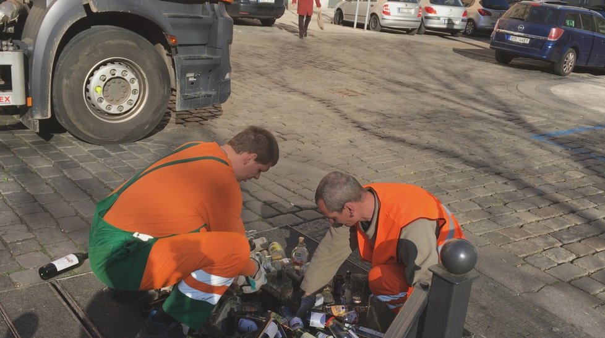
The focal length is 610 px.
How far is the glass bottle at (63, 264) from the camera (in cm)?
392.8
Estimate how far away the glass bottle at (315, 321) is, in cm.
355.9
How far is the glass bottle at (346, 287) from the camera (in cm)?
405.5
